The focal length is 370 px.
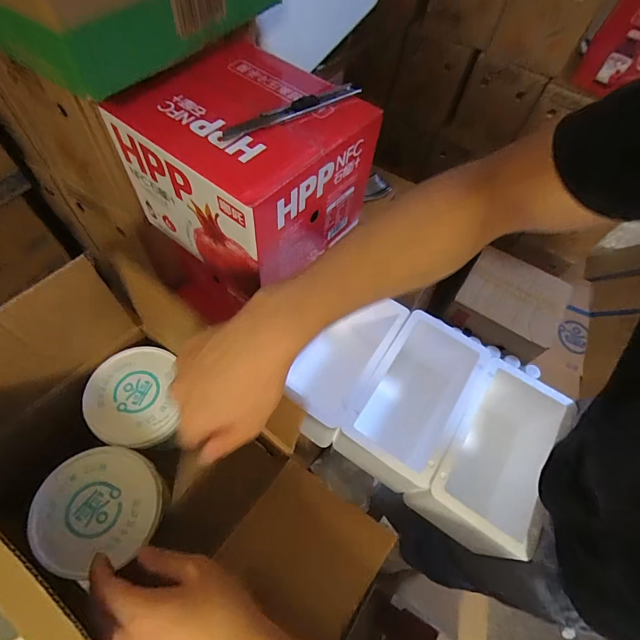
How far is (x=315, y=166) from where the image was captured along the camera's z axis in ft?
1.253

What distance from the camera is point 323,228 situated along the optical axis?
19.53 inches

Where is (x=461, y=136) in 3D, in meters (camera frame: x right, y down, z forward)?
(0.385, -0.501, 1.017)

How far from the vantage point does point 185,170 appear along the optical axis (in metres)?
0.366

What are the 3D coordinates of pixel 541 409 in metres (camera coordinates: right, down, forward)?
(0.436, 0.175, 0.725)

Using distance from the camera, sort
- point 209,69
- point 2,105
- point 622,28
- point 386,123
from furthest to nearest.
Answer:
point 386,123 → point 622,28 → point 2,105 → point 209,69

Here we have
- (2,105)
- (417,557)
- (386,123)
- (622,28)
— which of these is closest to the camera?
(2,105)

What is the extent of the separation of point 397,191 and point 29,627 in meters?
0.907

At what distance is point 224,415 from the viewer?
271 millimetres

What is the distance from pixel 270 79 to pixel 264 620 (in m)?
0.537

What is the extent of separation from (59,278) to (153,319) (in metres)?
0.129

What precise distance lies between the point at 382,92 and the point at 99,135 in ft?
2.301

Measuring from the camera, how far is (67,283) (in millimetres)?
375

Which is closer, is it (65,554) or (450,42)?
(65,554)

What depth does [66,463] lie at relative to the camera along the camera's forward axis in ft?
1.269

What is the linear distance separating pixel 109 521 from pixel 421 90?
1044 millimetres

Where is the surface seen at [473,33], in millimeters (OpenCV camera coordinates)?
(327, -612, 798)

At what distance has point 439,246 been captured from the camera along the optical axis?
0.971 ft

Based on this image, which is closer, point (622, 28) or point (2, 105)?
point (2, 105)

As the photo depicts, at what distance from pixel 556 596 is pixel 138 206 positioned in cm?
74.9

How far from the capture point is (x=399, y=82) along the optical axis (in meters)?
0.888

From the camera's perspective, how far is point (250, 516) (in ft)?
1.283
